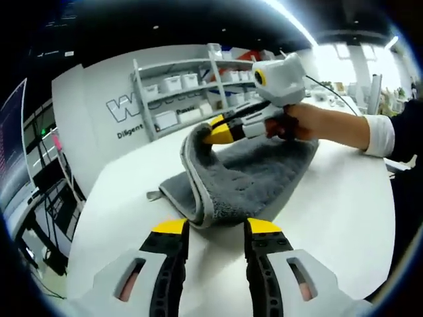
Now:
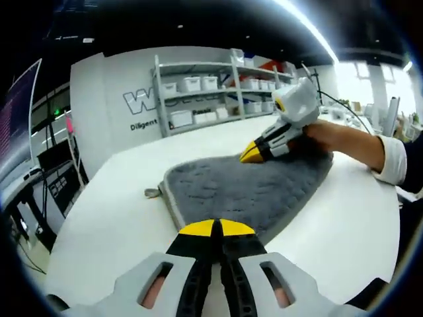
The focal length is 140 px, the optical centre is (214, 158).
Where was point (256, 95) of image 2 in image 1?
[238, 86]
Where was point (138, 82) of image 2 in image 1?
[119, 89]
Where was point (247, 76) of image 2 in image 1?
[226, 69]
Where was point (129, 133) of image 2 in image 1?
[117, 141]
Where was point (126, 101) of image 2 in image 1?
[110, 109]
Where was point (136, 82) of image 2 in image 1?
[117, 89]
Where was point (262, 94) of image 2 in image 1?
[243, 85]
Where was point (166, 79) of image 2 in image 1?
[146, 82]
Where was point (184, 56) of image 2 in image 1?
[162, 57]
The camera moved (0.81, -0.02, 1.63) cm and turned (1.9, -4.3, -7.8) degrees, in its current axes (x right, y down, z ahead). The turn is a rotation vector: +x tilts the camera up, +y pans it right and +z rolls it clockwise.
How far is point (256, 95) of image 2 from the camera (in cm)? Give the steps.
Match in image 1: (238, 86)
Lens distortion: too large to triangulate
Depth: about 337.1 cm
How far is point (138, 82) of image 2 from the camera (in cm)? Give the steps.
Match in image 1: (119, 89)
Lens distortion: too large to triangulate
Depth: about 202.0 cm
